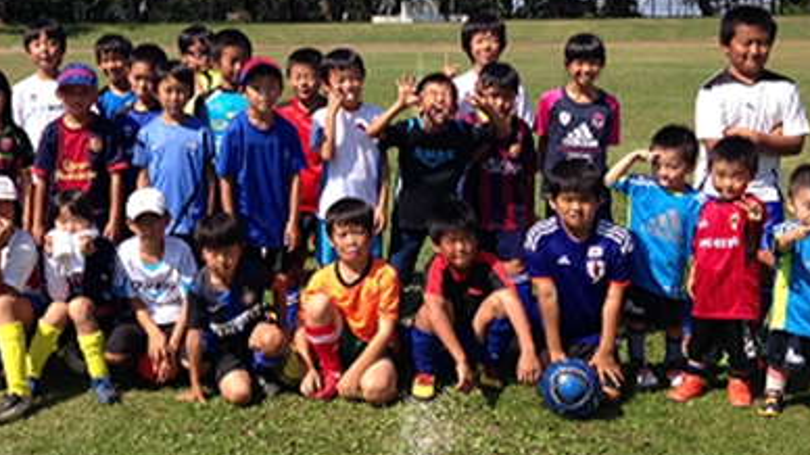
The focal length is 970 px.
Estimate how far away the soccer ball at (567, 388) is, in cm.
447.7
